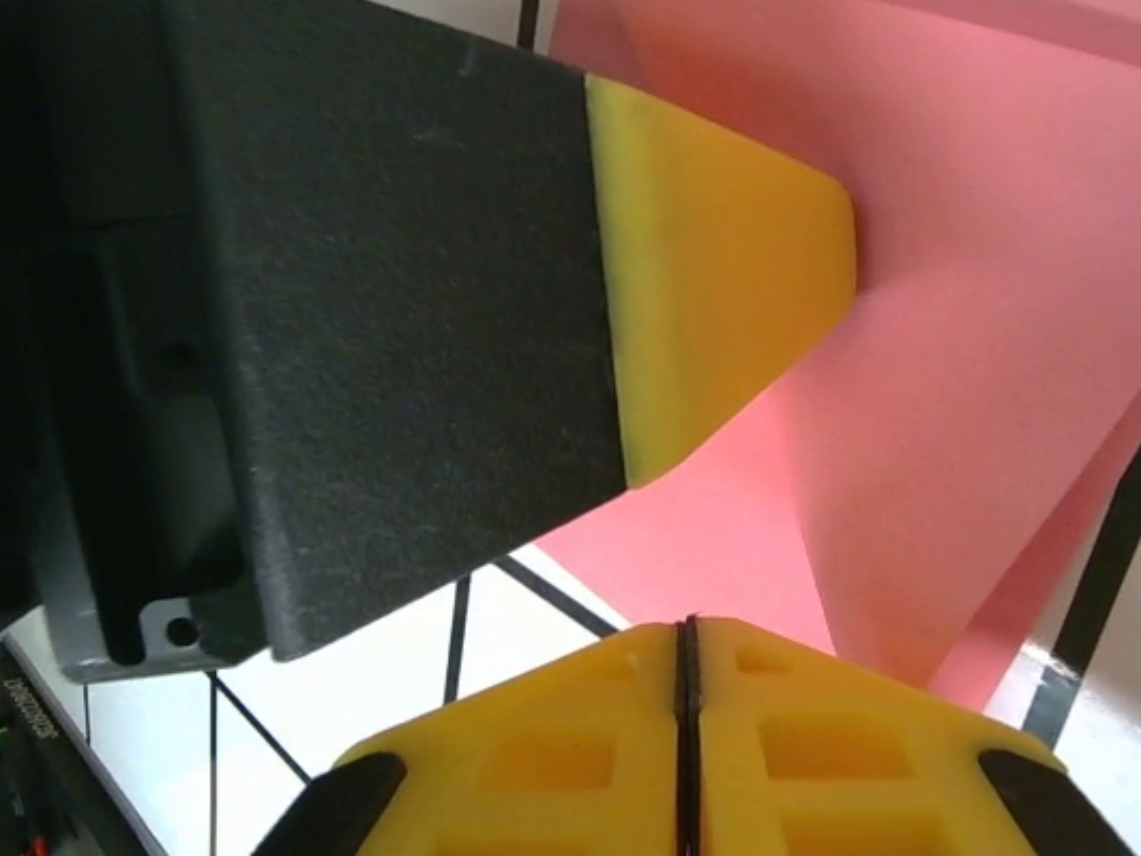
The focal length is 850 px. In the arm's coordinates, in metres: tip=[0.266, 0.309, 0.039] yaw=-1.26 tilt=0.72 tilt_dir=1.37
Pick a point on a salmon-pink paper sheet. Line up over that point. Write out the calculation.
Salmon-pink paper sheet: at (1064, 48)
Where the gripper would land: (815, 580)
Error right in the image ≈ 0.029 m
Error up in the image ≈ 0.065 m
Image right, in the arm's axes = (cos(yaw), sin(yaw)) = (cos(-1.26), sin(-1.26)) = (0.306, -0.952)
Image up, in the arm's axes = (-sin(yaw), cos(yaw)) = (0.952, 0.306)
Move = error right × image right + error up × image up = 0.029 × (0.306, -0.952) + 0.065 × (0.952, 0.306) = (0.071, -0.008) m
Target = tip + move = (0.266, 0.309) + (0.071, -0.008) = (0.337, 0.301) m
Length of the move = √(0.071² + (-0.008)²) = 0.071 m
Already lined up (within 0.02 m)? 0.071 ≥ 0.02, so no
